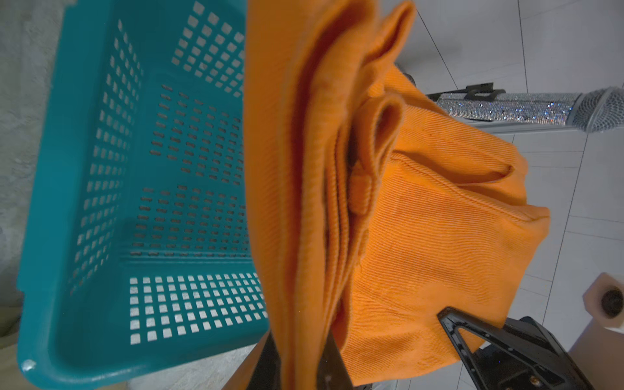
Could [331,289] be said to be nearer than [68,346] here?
Yes

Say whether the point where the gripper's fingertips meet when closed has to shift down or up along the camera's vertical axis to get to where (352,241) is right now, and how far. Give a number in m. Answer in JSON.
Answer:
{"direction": "up", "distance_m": 0.033}

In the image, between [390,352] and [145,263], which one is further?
[145,263]

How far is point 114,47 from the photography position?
0.14 meters

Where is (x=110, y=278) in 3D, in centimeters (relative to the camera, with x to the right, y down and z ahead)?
(-17.7, 6.8, 19.5)

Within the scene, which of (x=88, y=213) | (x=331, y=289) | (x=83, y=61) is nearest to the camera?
(x=331, y=289)

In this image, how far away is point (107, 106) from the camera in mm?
140

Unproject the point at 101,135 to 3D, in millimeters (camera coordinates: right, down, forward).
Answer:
(-131, -37, 138)

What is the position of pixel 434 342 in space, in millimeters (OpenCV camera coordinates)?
(128, 137, 219)

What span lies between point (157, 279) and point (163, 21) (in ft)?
0.70

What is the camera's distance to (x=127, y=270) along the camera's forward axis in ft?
0.69

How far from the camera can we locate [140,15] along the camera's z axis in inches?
5.92

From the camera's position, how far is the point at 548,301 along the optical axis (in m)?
0.55

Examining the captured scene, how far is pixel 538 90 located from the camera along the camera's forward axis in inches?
18.55

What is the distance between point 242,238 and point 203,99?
0.543 feet

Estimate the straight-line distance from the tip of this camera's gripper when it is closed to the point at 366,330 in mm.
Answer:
113

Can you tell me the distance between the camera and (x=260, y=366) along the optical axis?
6.2 cm

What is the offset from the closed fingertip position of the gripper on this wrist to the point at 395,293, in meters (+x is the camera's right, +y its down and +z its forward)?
(0.078, 0.030, 0.099)

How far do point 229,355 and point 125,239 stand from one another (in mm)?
215

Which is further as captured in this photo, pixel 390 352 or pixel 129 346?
pixel 390 352

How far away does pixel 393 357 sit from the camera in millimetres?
199

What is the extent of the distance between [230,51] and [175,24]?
0.144 feet

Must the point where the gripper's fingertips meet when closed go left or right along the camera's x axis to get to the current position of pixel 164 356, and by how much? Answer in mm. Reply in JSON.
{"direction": "left", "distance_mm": 106}

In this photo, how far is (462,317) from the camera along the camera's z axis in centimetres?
20.6

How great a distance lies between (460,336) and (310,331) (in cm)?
21.9

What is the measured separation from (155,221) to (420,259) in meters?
0.27

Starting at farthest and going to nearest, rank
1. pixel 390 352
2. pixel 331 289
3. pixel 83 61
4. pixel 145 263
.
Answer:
pixel 145 263 → pixel 390 352 → pixel 83 61 → pixel 331 289
